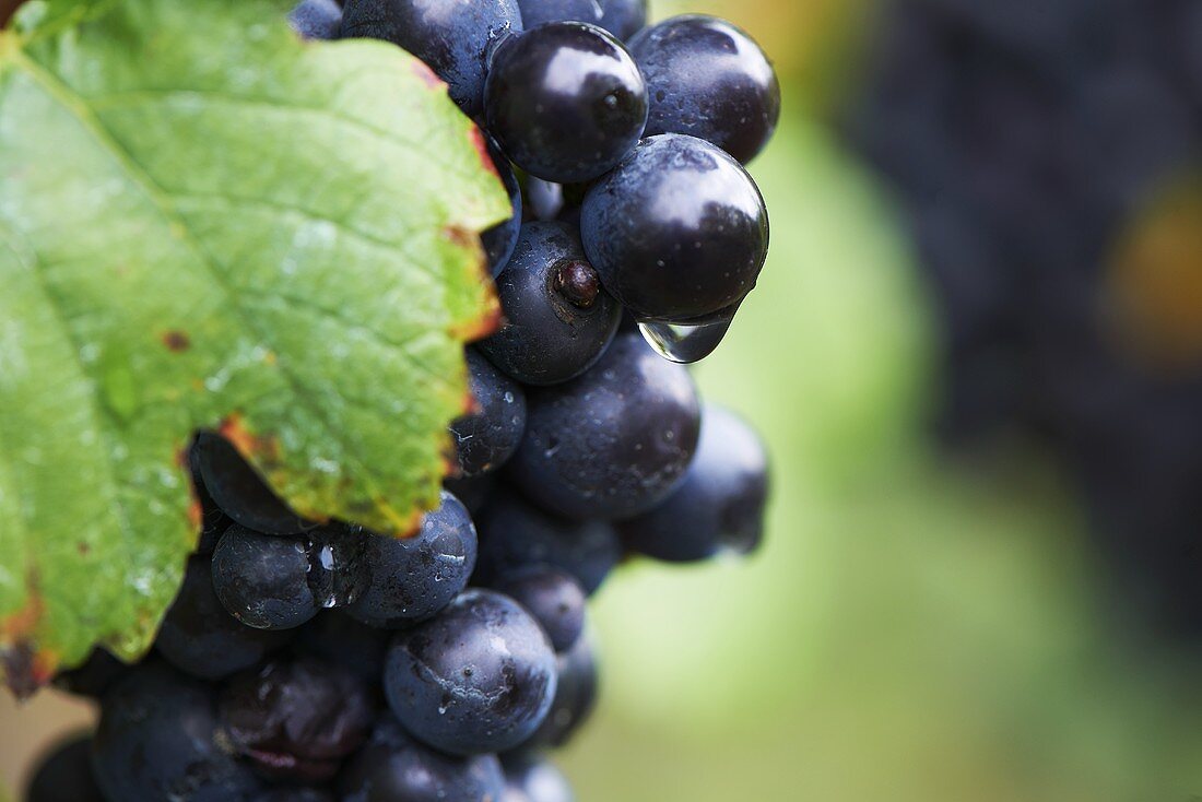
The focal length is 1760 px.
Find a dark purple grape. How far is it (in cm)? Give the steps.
Location: (610, 435)
Endpoints: (530, 498), (686, 375)
Apparent span = √((686 - 530)² + (498 - 375)²) = 199 px
Actual span ≈ 1.5 cm
Depth = focal length · actual span / apparent span = 1760 · 1.5 / 199 = 13.3 cm
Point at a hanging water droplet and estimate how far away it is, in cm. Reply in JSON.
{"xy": [685, 338], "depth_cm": 12.5}
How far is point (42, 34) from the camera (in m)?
0.115
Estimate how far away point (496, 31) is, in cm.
12.3
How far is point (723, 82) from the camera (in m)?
0.128
